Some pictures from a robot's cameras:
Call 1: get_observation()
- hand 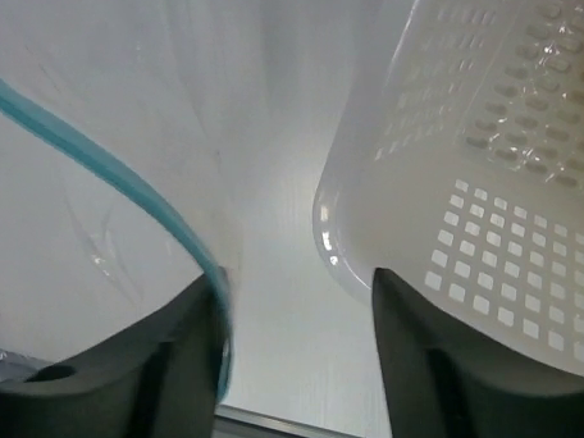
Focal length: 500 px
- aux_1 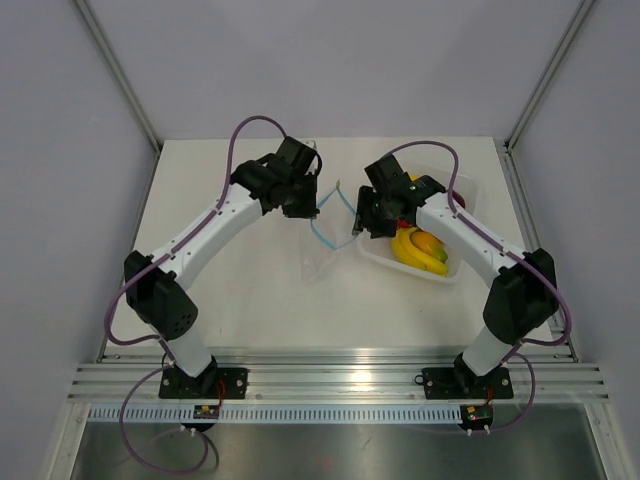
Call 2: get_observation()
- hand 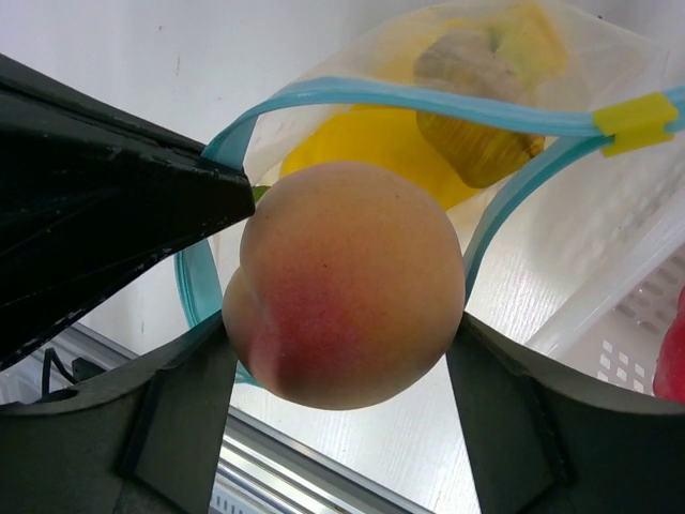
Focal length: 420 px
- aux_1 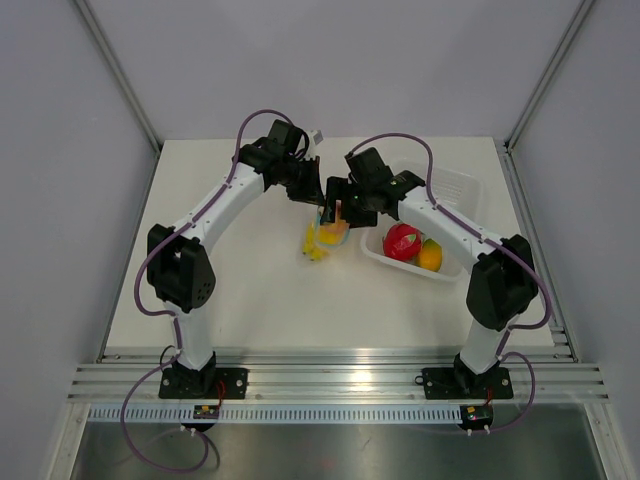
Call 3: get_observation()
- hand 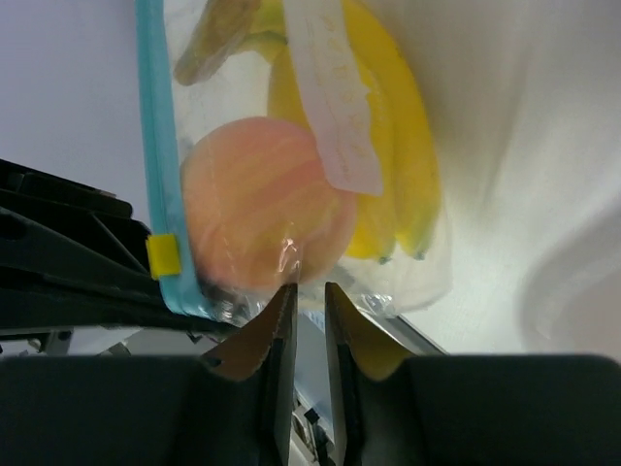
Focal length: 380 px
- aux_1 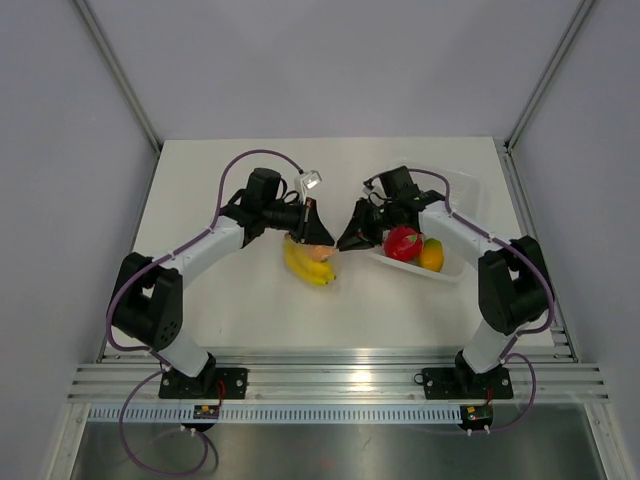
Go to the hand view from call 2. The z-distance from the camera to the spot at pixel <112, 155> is 8.6 cm.
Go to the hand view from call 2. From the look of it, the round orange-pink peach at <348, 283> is 10.5 cm from the camera.
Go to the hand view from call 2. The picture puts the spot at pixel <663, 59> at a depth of 20.6 cm.
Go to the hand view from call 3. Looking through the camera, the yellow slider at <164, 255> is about 12.7 cm away.
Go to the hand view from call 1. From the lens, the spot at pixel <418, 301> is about 11.3 cm away.
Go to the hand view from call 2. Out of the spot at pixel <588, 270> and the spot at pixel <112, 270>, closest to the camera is the spot at pixel <112, 270>.
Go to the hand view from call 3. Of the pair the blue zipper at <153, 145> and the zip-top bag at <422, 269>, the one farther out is the zip-top bag.
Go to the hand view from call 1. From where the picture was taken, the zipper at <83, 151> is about 34.8 cm away.
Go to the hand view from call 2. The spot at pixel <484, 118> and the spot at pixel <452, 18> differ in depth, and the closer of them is the spot at pixel <484, 118>.
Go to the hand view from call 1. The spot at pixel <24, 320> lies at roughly 45.4 cm from the camera.
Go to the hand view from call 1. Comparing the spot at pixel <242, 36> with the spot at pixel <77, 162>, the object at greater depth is the spot at pixel <77, 162>.
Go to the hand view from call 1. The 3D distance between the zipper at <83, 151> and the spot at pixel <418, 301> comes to 29.9 cm.
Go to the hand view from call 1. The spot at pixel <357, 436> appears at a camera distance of 37.3 cm.
